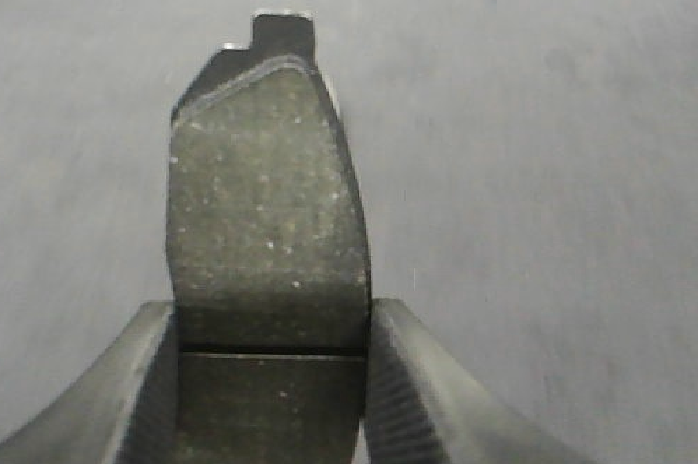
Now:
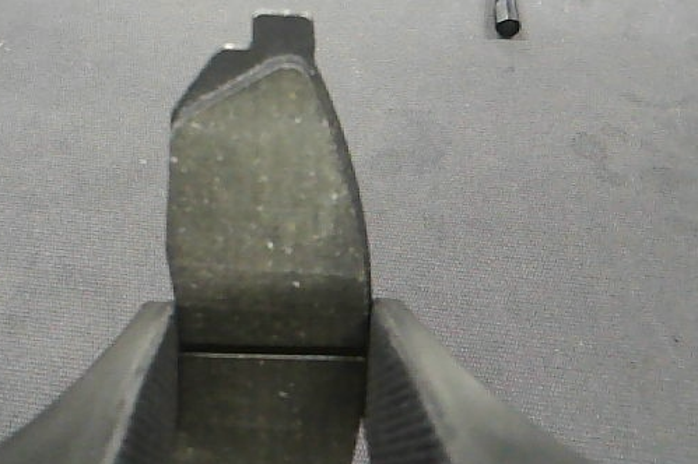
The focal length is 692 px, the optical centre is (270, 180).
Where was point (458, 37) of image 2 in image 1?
out of view
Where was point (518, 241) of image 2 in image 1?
[495, 135]
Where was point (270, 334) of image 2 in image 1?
moved
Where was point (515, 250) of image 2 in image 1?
[493, 142]
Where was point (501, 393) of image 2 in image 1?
[478, 248]
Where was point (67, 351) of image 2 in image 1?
[110, 223]
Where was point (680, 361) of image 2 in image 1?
[630, 222]
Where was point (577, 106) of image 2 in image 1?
[550, 30]
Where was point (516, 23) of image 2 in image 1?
out of view
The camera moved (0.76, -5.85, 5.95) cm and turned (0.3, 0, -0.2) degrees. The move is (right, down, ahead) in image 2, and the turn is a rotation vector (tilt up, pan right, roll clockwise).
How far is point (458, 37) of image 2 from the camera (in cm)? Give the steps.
Match in image 1: out of view, so can't triangulate
Depth by eye ≈ 50.5 cm
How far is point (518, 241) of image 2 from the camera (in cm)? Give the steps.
Match in image 1: (495, 135)
Lens distortion: small
Corrected for the turn = (495, 135) rotated by (-0.3, 0, 0.2) degrees = (495, 139)
Disparity in y = 139 - 241 = -102 px
Pixels from centre = 139 - 180 = -41 px
Depth = (focal length · move down - pixels from centre · move ahead) / disparity = (692 · (-5.85) - (-41) · 5.95) / (-102) = (-4048.2 - (-243.95)) / (-102) = -3804.25 / (-102) = 37.3 cm
